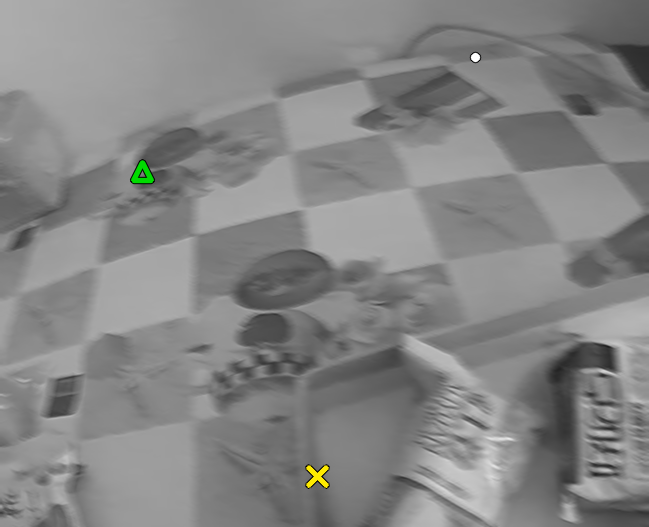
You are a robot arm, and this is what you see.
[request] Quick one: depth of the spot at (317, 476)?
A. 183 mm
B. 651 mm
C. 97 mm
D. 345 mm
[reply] A
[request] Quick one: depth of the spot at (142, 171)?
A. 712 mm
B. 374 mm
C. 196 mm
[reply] B
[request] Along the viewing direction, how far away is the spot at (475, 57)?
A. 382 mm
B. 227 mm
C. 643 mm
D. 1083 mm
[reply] A
